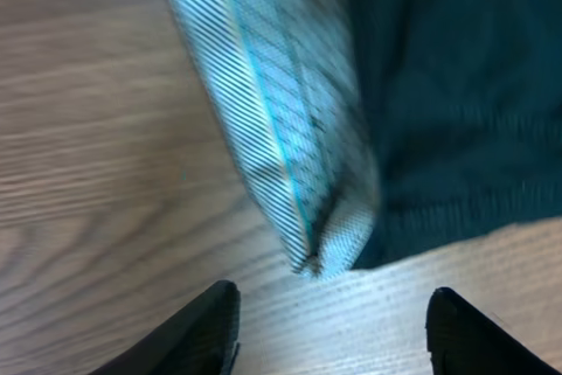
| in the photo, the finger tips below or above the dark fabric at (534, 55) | below |
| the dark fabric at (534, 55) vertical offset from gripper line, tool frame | up by 0.042 m |
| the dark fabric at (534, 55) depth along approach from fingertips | 0.106 m |
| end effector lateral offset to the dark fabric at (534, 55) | right by 0.091 m |
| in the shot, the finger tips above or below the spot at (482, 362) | above |
